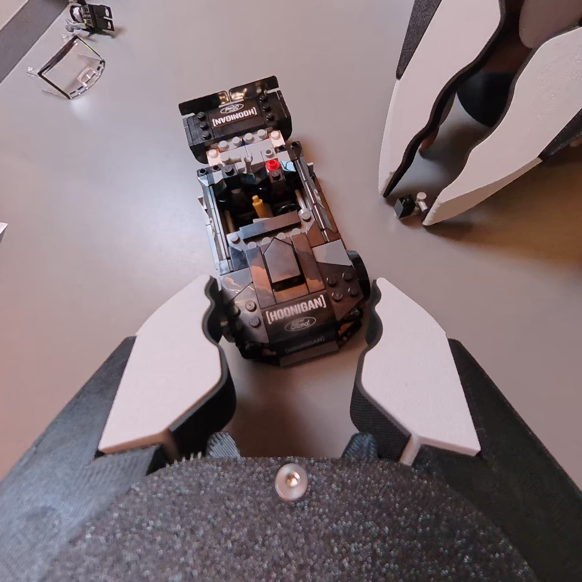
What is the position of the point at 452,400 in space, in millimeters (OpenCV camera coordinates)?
(41, 28, 67)

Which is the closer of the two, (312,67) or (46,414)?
(46,414)

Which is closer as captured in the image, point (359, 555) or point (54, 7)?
point (359, 555)

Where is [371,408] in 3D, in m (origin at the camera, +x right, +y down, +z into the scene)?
(0.021, 0.030, 0.067)

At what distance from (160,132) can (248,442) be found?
0.224 metres

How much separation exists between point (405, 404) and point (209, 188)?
145mm

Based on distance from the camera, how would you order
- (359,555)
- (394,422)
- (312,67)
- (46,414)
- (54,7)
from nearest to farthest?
(359,555), (394,422), (46,414), (312,67), (54,7)

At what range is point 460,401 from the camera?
67 millimetres

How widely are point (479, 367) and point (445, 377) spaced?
1.2 centimetres

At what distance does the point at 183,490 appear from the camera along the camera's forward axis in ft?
0.155

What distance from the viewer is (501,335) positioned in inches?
5.51

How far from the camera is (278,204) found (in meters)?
0.165

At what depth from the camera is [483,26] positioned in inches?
4.27

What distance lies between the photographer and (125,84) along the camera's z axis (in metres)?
0.230

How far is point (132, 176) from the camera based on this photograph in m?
0.197

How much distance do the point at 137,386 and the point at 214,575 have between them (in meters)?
0.047

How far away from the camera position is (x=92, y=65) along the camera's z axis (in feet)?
0.786

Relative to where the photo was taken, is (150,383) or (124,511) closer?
(124,511)

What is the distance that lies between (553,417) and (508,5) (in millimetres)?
185

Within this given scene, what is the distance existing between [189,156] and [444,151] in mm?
178

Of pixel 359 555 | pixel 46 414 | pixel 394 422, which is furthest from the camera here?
pixel 46 414

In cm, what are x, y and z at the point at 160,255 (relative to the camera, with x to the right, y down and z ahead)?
(-8.3, -2.3, 17.5)

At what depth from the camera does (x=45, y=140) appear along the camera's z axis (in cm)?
21.7
